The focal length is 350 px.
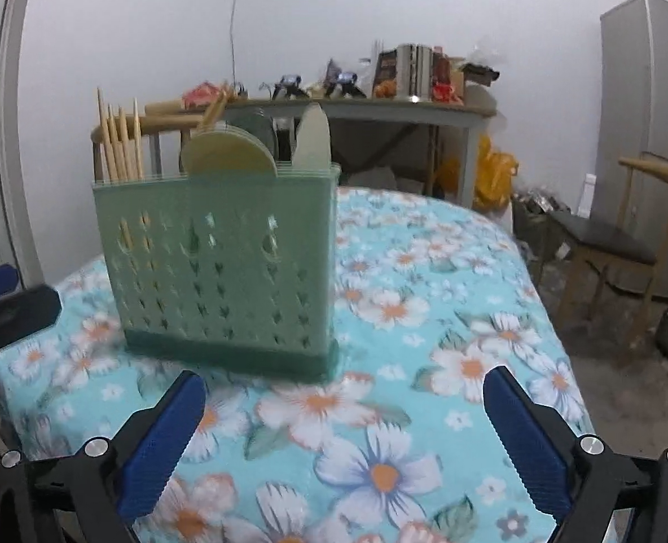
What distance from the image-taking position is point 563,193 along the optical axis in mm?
1766

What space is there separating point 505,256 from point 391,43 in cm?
189.5

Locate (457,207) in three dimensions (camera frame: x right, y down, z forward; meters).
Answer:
(0.235, -0.123, 0.626)

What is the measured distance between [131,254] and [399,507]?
23.5cm

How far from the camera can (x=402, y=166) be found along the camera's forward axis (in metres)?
1.743

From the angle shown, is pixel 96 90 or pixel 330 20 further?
pixel 330 20

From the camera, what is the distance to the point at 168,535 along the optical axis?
128 mm

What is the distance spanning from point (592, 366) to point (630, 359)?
21.4cm

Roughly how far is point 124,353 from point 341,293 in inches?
8.28

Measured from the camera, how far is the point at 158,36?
1446 millimetres

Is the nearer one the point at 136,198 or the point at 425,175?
the point at 136,198

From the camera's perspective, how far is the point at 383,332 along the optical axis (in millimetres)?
281

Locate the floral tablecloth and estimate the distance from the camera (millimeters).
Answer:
(393, 472), 162 millimeters

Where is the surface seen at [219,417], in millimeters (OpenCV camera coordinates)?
(-72, 90, 194)

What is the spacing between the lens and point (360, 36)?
1.792m

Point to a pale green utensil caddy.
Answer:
[224, 269]

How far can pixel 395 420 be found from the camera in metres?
0.194

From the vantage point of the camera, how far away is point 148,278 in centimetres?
22.6

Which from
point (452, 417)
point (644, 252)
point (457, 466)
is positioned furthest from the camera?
point (644, 252)
